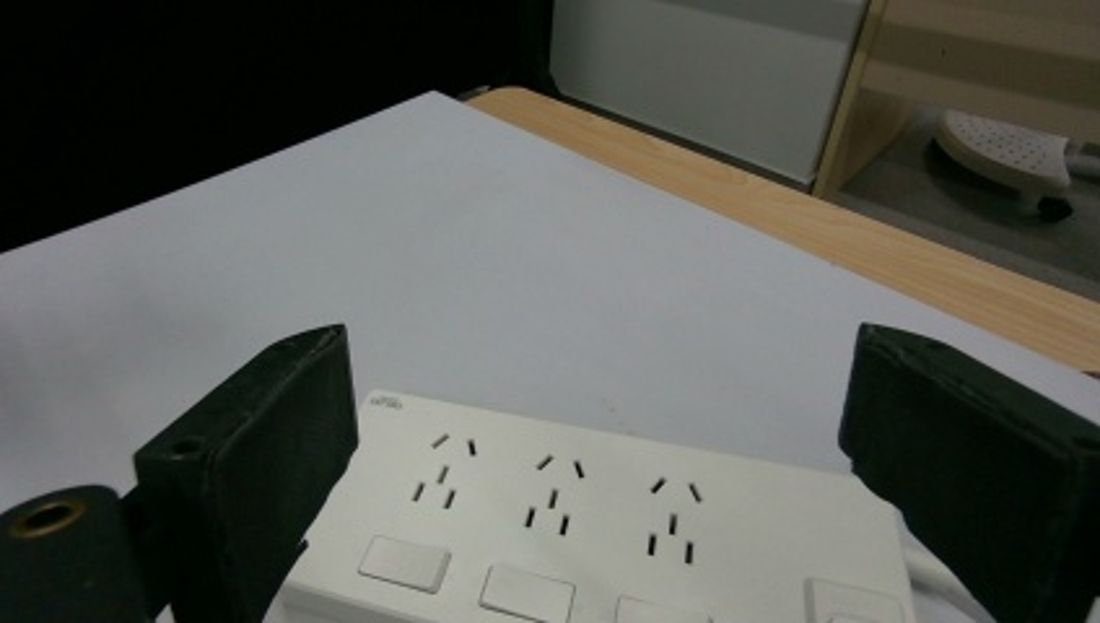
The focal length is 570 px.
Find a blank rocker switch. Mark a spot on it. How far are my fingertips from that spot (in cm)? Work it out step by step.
Where the fingertips would meet: pixel (593, 344), depth: about 11.2 cm
Blank rocker switch: pixel (403, 564), depth: about 19.2 cm
Forward = object depth - fingertip depth = 19.2 - 11.2 = 8.0 cm
Right of the fingertips: about -5.9 cm
Down from the fingertips: about 8.0 cm
Total distance = sqrt(forward^2 + right^2 + down^2) = sqrt(8.0^2 + (-5.9)^2 + 8.0^2) = 12.8 cm
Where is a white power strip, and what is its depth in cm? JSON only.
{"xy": [502, 517], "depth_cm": 20.3}
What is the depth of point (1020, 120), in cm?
109.6
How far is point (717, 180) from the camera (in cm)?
45.3
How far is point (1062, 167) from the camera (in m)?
1.366
